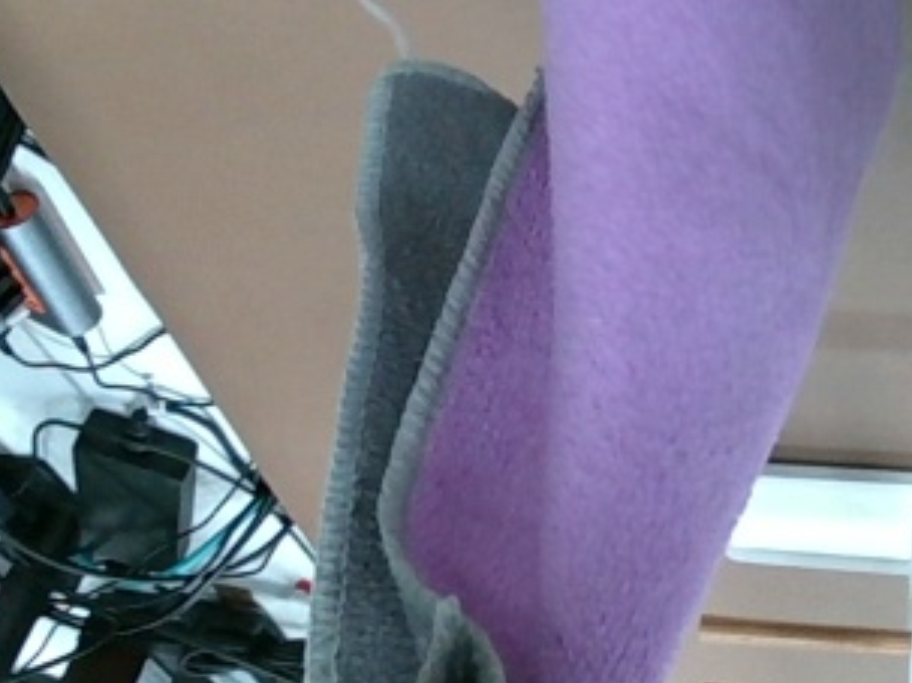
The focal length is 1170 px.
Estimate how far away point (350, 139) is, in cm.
55.8
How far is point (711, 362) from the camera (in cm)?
17.5
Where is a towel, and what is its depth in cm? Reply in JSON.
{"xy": [609, 368], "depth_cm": 17.4}
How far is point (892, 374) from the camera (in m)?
0.611
